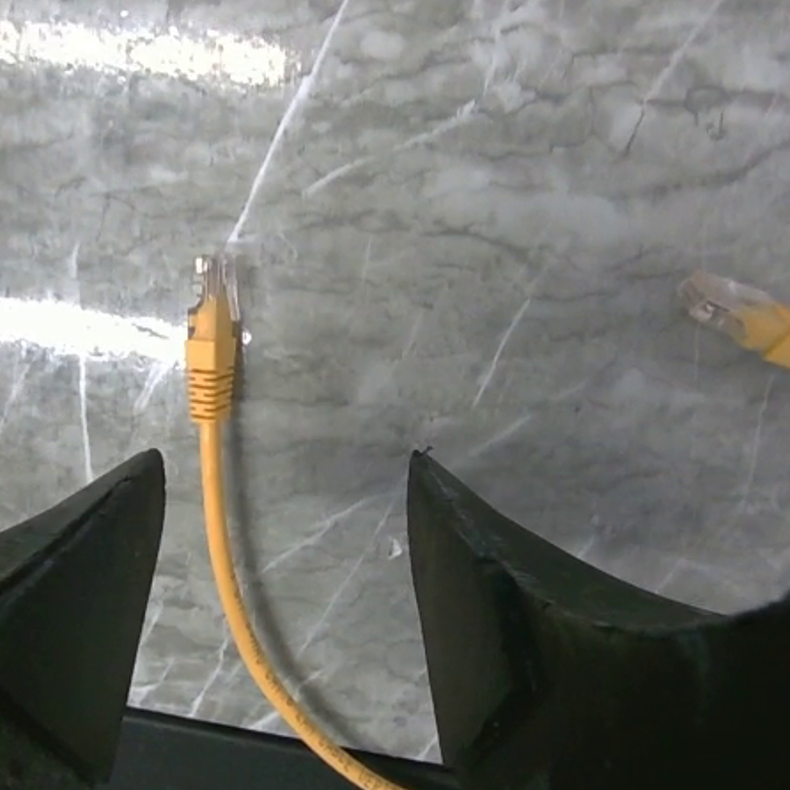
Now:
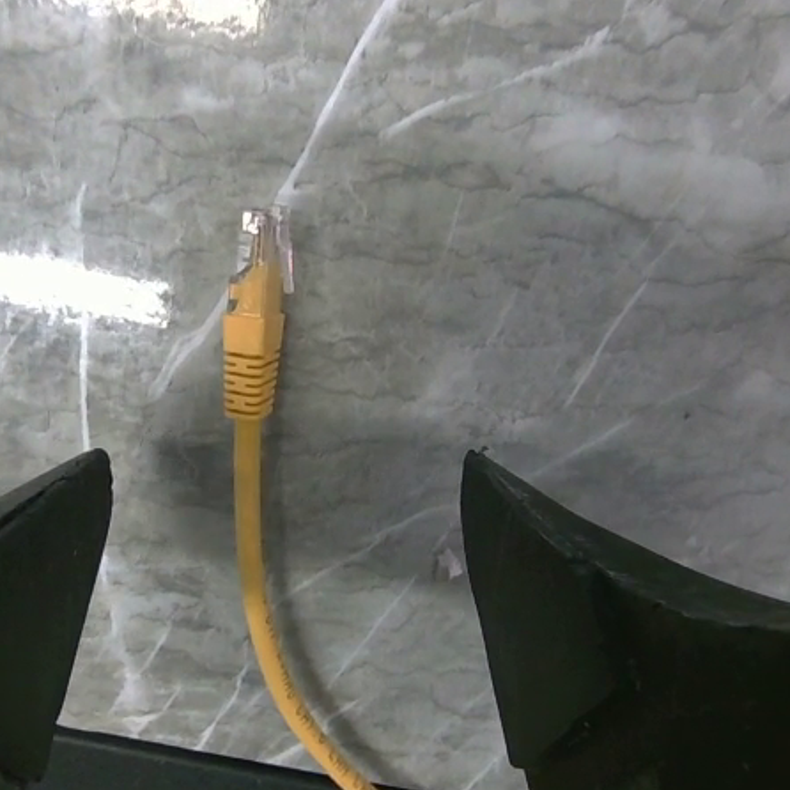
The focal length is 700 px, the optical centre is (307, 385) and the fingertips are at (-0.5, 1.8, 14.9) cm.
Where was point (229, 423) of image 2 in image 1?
[196, 429]
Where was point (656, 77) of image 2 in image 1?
[516, 136]
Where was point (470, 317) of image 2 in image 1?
[387, 335]
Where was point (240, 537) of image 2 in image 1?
[209, 527]
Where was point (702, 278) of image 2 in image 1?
[574, 294]
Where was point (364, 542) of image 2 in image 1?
[316, 528]
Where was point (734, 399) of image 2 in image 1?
[615, 394]
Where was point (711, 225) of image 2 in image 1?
[576, 251]
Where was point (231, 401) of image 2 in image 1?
[193, 408]
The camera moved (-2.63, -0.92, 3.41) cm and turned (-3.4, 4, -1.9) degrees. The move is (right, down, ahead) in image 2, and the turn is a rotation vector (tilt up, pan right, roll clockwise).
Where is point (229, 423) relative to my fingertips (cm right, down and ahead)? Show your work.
In image 1: (196, 429)
Lens distortion: small
With the camera's turn undone = (196, 429) rotated by (3.4, -4, 1.9) degrees = (145, 383)
Disparity in x = 145 − 229 = -84 px
Pixels from centre = 145 − 307 = -162 px
Depth = (focal length × move right − pixels from centre × move ahead) ÷ disparity = (700 × (-2.63) − (-162) × 3.41) ÷ (-84) = (-1841 − (-552.42)) ÷ (-84) = -1288.58 ÷ (-84) = 15.3 cm
Right of the camera = (x − centre x) × depth ÷ focal length = (229 − 307) × 15.3 ÷ 700 = -1.7 cm
Down from the camera = (y − centre y) × depth ÷ focal length = (423 − 385) × 15.3 ÷ 700 = 0.8 cm
Offset = (right, down, depth) − fingertips = (-1.7, 0.8, 15.3) − (-0.5, 1.8, 14.9) = (-1.2, -1.0, 0.4) cm
Between the fingers? maybe
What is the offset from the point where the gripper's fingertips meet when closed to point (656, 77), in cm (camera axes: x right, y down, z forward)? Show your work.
In image 1: (516, 136)
Lens distortion: small
With the camera's turn undone = (516, 136) rotated by (3.4, -4, 1.9) degrees = (477, 100)
Disparity in x = 477 − 656 = -179 px
Pixels from centre = 477 − 307 = 170 px
Depth = (focal length × move right − pixels from centre × move ahead) ÷ disparity = (700 × (-2.63) − 170 × 3.41) ÷ (-179) = (-1841 − 579.7) ÷ (-179) = -2420.7 ÷ (-179) = 13.5 cm
Right of the camera = (x − centre x) × depth ÷ focal length = (656 − 307) × 13.5 ÷ 700 = 6.7 cm
Down from the camera = (y − centre y) × depth ÷ focal length = (77 − 385) × 13.5 ÷ 700 = -5.9 cm
Offset = (right, down, depth) − fingertips = (6.7, -5.9, 13.5) − (-0.5, 1.8, 14.9) = (7.2, -7.7, -1.4) cm
Between the fingers? no
